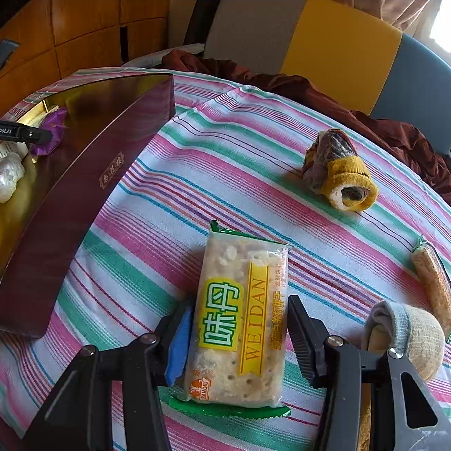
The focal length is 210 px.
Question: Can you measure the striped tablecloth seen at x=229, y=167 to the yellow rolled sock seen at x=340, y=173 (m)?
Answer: roughly 0.098 m

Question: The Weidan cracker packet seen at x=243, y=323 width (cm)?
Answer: The Weidan cracker packet seen at x=243, y=323: about 4.8 cm.

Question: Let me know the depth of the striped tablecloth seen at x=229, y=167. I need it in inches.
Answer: It's about 7.3 in away.

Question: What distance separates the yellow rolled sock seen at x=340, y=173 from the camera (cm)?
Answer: I'd estimate 15.9 cm.

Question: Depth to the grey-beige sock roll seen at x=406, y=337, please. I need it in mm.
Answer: About 96 mm.

